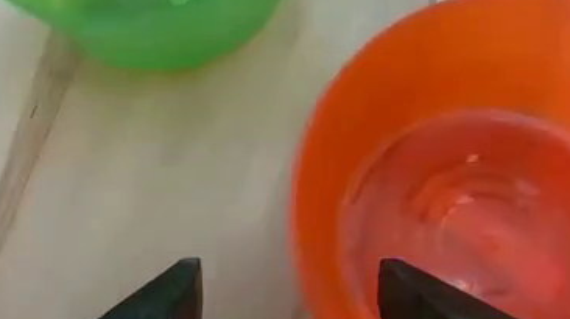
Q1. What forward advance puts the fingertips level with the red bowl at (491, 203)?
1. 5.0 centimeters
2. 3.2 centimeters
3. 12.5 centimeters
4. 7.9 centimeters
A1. 1.

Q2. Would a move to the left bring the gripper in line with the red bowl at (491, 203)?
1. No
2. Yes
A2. 1.

